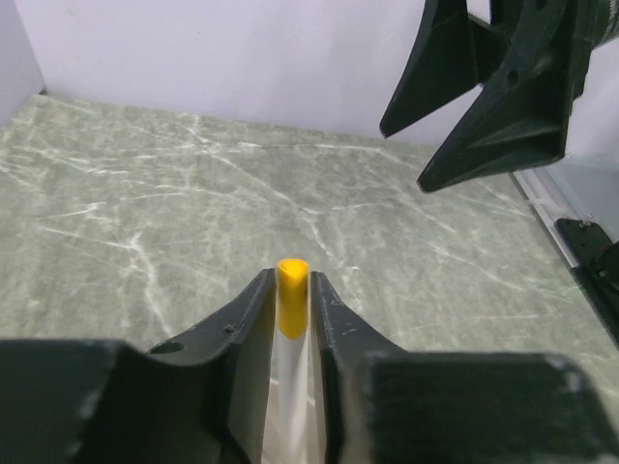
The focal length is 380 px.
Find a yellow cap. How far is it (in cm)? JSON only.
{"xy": [293, 271], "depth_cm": 14.0}
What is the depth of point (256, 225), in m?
0.422
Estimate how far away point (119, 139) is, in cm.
48.1
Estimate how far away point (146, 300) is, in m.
0.338
